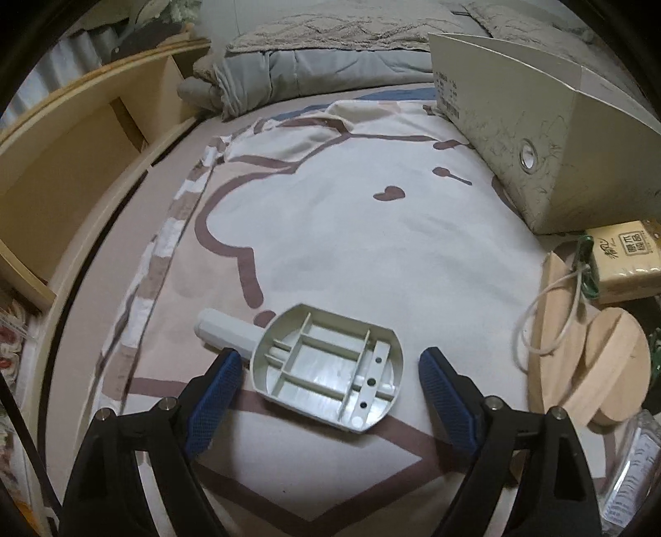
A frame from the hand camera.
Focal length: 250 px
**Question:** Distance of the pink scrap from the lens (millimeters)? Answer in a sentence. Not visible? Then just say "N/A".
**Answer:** N/A

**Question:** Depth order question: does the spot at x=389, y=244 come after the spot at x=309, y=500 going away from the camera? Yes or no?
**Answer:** yes

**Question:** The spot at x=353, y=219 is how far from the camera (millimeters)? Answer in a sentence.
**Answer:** It's 174 millimetres away.

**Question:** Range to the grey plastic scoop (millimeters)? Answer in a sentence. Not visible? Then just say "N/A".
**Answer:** The depth is 111 millimetres.

